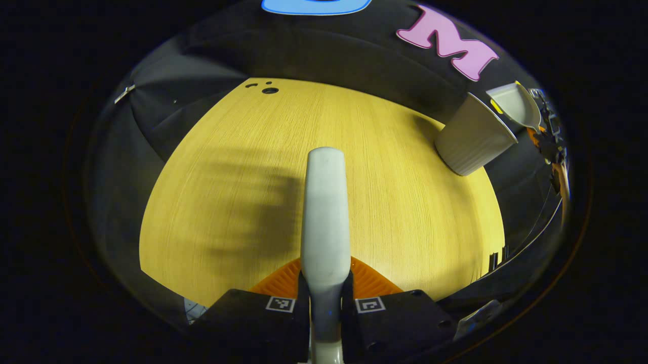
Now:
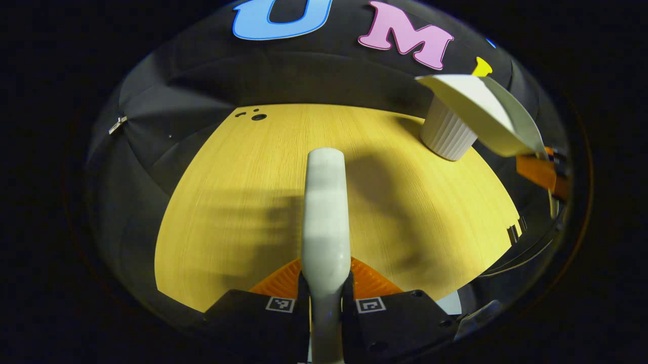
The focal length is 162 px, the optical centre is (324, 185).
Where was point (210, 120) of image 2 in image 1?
[219, 87]
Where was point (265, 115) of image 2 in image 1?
[277, 89]
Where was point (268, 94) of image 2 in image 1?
[285, 69]
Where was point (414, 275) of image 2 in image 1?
hidden
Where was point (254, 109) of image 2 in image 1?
[267, 82]
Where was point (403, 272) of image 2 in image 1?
hidden
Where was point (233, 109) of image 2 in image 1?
[244, 79]
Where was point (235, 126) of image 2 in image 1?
[243, 97]
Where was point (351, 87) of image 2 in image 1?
[376, 76]
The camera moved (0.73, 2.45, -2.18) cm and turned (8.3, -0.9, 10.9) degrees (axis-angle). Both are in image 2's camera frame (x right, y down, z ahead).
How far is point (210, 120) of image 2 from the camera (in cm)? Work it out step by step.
In image 1: (219, 87)
Lens distortion: too large to triangulate
Depth ≈ 50.6 cm
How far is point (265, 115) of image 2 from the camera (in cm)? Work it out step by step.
In image 1: (277, 89)
Lens distortion: too large to triangulate
Depth ≈ 50.3 cm
